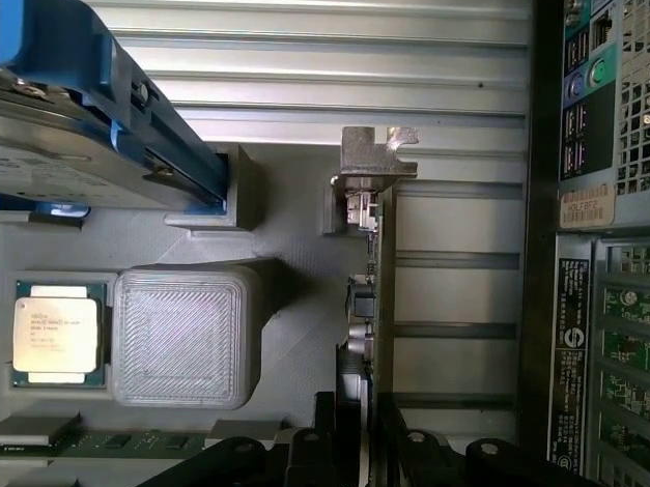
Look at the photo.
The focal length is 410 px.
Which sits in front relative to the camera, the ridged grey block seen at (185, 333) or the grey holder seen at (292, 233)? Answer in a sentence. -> The ridged grey block is closer to the camera.
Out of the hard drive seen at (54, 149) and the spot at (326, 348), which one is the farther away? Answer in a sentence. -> That's the spot at (326, 348).
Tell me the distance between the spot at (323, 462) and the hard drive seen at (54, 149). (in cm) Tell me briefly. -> About 10.0 centimetres, straight-line.
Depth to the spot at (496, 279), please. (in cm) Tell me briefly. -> Looks like 22.8 centimetres.
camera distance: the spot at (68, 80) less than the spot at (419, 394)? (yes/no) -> yes
